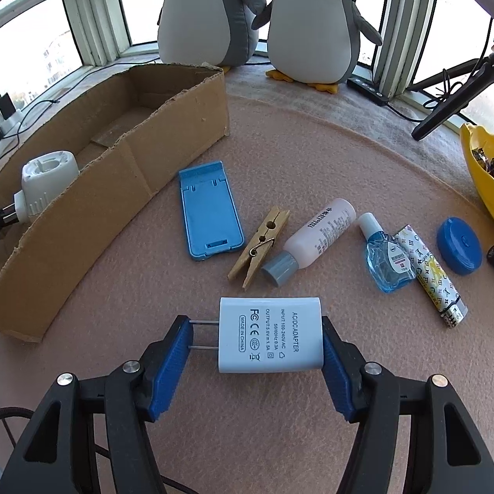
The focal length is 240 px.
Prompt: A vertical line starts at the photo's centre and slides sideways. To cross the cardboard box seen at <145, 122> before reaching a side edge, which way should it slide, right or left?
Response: left

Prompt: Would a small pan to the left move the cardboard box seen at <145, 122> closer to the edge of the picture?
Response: no

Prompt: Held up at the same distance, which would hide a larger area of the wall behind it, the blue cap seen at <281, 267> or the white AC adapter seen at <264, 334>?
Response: the white AC adapter

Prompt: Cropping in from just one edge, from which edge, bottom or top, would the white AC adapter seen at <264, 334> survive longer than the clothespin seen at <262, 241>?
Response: top

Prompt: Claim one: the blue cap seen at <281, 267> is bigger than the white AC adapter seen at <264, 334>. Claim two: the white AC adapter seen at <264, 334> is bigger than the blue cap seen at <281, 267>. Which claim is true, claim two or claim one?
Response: claim two

